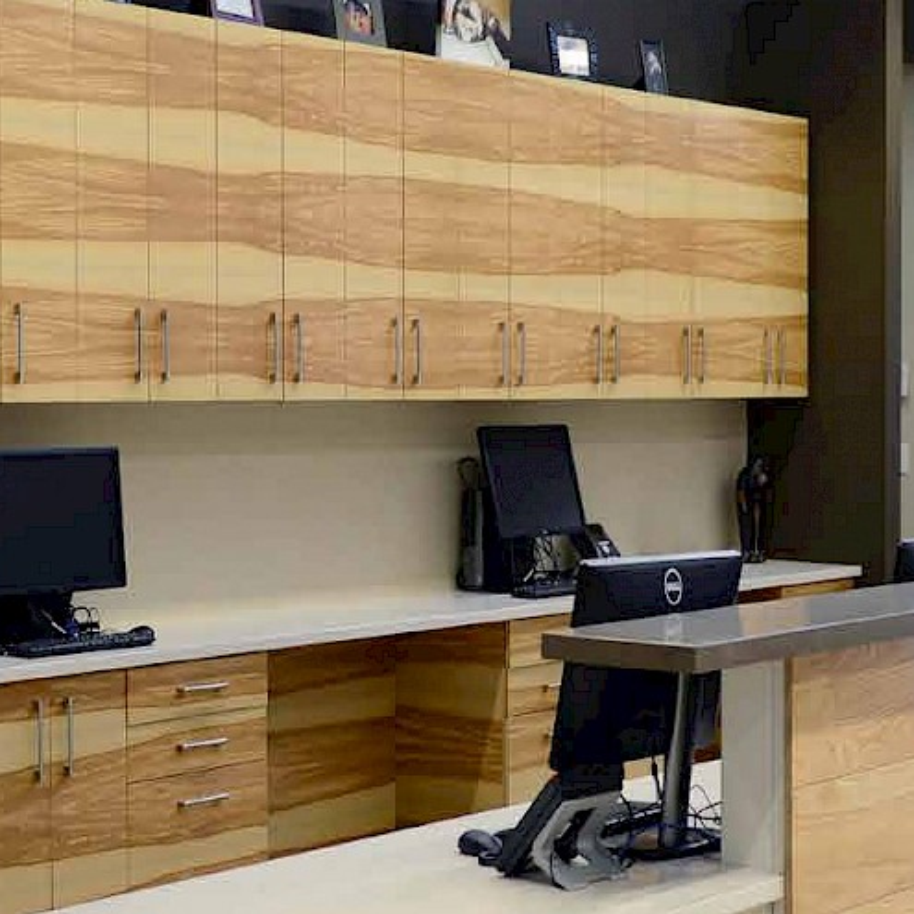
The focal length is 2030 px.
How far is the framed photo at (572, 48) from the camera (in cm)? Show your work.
Edges: (572, 25), (572, 77)
Physical span ≈ 17.2 cm
Apparent span = 77 − 25 = 52 px
Depth = focal length × physical span ÷ apparent span = 2030 × 17.2 ÷ 52 = 671.5 cm
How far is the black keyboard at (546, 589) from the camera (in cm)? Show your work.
Edges: (510, 592), (575, 584)
Physical span ≈ 20.2 cm
Apparent span = √((575 − 510)² + (592 − 584)²) = 65 px
Depth = focal length × physical span ÷ apparent span = 2030 × 20.2 ÷ 65 = 630.9 cm
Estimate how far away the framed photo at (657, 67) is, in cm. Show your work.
Edges: (650, 40), (658, 94)
Physical span ≈ 18.5 cm
Apparent span = √((658 − 650)² + (94 − 40)²) = 55 px
Depth = focal length × physical span ÷ apparent span = 2030 × 18.5 ÷ 55 = 682.8 cm
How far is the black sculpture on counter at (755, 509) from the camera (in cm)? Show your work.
Edges: (755, 456), (755, 562)
Physical span ≈ 38.7 cm
Apparent span = 562 − 456 = 106 px
Depth = focal length × physical span ÷ apparent span = 2030 × 38.7 ÷ 106 = 741.1 cm
